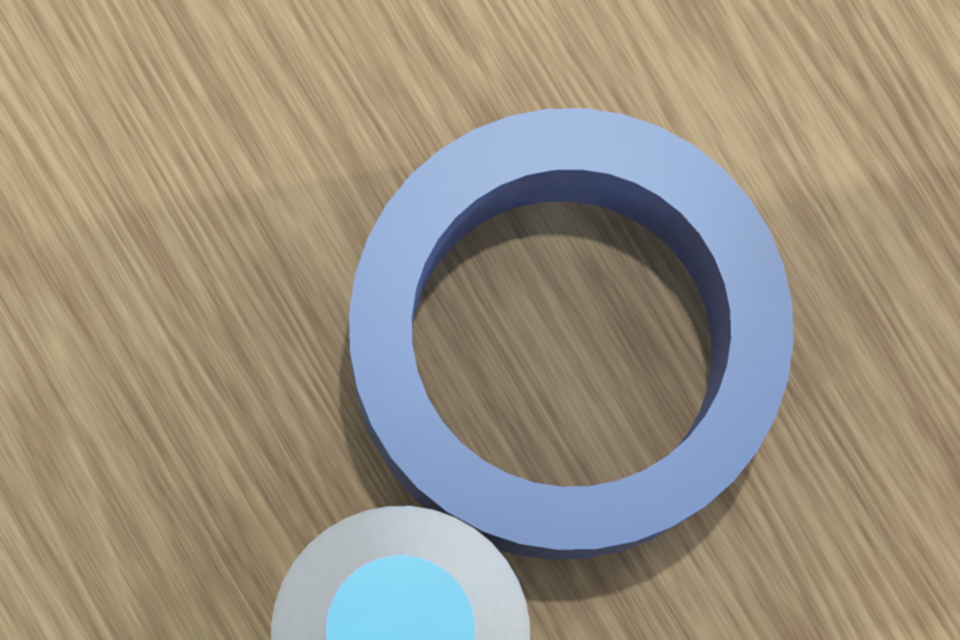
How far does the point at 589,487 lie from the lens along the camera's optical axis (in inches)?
29.60

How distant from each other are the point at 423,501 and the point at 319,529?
0.108 ft

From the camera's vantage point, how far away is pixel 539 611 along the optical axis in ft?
2.611

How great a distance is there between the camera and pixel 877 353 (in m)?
0.806

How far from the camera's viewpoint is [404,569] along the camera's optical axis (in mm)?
644

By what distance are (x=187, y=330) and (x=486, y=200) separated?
87 millimetres

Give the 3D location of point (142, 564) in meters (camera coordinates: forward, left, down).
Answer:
(0.795, 0.084, 0.061)

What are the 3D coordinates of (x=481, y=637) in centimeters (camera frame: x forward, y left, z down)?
(66.7, 0.0, 6.6)

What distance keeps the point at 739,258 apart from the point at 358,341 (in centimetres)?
9.3

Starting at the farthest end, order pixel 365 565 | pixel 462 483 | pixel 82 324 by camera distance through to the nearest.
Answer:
pixel 82 324 → pixel 462 483 → pixel 365 565

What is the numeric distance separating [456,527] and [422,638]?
5.0cm

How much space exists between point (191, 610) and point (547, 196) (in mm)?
136

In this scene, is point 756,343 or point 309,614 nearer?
point 309,614

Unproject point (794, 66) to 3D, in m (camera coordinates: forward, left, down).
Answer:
(0.815, -0.080, -0.065)

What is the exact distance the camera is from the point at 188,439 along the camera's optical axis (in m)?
0.799

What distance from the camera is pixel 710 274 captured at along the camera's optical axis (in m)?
0.776

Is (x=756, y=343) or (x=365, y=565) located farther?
(x=756, y=343)

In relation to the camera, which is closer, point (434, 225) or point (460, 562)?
point (460, 562)

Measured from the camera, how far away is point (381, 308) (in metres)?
0.756

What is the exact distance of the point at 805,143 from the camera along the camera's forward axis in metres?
0.812

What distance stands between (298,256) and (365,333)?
0.057 metres

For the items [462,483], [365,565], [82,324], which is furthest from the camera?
[82,324]

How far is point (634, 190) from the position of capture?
77.1 centimetres
